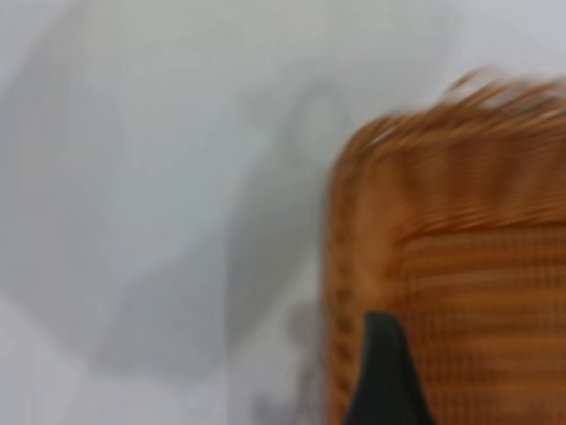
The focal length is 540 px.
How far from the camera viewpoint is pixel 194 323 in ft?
1.06

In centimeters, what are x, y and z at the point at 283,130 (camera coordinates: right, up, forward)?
(-0.3, 5.5, 33.7)

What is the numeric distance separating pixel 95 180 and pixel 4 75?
104 mm

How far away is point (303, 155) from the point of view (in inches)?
13.08

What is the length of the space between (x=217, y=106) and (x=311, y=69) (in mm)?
64

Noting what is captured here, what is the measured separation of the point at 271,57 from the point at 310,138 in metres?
0.06

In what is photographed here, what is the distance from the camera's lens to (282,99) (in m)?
0.34

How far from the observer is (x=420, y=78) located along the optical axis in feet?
1.09

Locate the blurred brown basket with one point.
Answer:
(460,266)

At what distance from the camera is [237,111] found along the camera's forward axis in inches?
13.50

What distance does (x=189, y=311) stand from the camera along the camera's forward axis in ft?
1.07

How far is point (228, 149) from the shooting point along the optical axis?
0.34 m

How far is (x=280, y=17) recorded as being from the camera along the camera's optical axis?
1.155 ft

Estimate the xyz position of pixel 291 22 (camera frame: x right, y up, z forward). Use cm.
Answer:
(0.2, 12.6, 35.0)

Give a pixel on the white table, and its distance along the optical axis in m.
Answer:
(133,176), 0.344 m

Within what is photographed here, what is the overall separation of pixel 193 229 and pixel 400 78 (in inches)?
6.20
